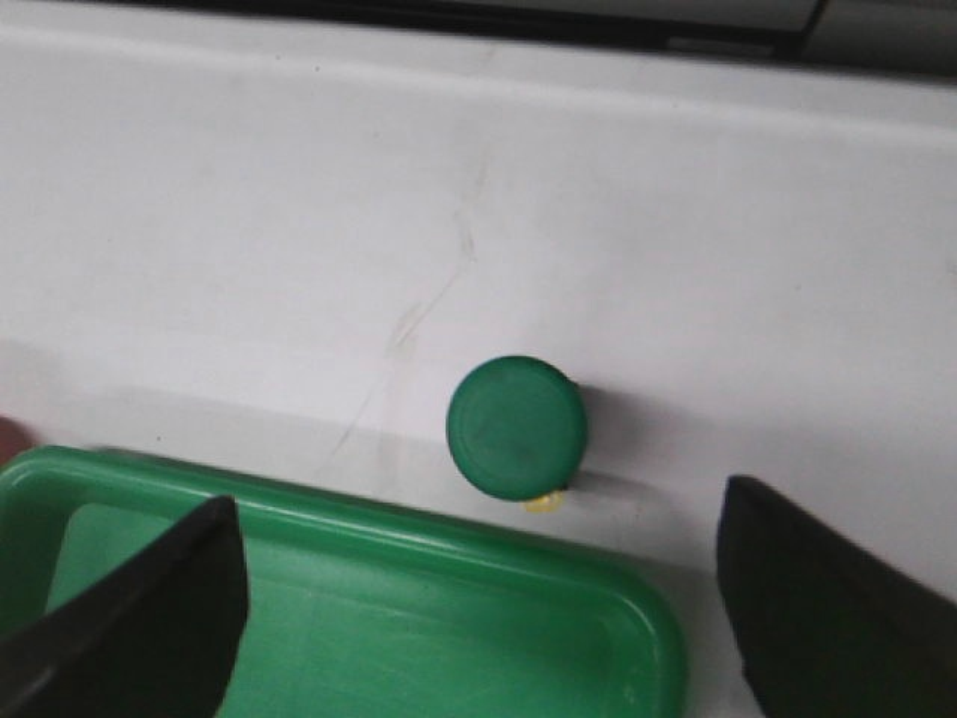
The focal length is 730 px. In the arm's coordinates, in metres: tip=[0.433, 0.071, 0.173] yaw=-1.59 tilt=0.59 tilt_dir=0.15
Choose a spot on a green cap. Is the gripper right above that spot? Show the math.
Green cap: at (519, 427)
Spot straight below the gripper: (539, 522)
Gap right in the picture ~ 0.000 m
Gap up in the picture ~ 0.026 m
Picture right, in the arm's axes = (cos(yaw), sin(yaw)) = (cos(-1.59), sin(-1.59)) = (-0.019, -1.000)
Picture up, in the arm's axes = (-sin(yaw), cos(yaw)) = (1.000, -0.019)
Move = gap right * picture right + gap up * picture up = 0.000 * (-0.019, -1.000) + 0.026 * (1.000, -0.019) = (0.026, 0.000) m
Goal = tip + move = (0.433, 0.071) + (0.026, 0.000) = (0.459, 0.071) m
Distance to move = sqrt(0.026**2 + 0.000**2) = 0.026 m
Lined up (within 0.02 m)? 0.026 >= 0.02, so no
